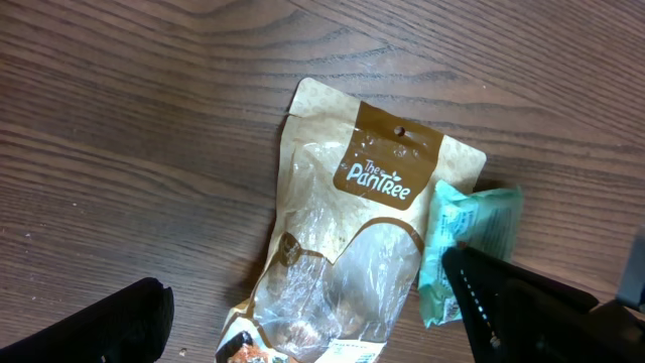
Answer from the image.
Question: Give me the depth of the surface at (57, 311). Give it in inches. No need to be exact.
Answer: The camera sees the surface at (57, 311) at a depth of 9 inches.

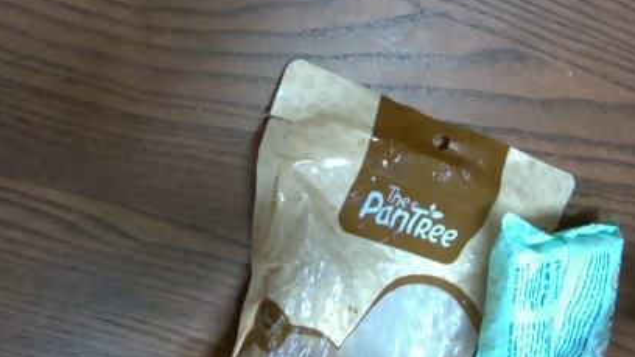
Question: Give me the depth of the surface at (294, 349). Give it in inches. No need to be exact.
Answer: The camera sees the surface at (294, 349) at a depth of 8 inches.

